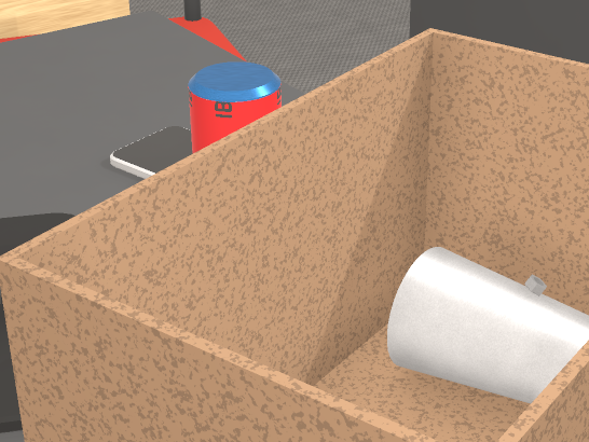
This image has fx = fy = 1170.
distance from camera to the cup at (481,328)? 58.3 cm.
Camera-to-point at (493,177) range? 64.1 cm.
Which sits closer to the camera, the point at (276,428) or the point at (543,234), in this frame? The point at (276,428).
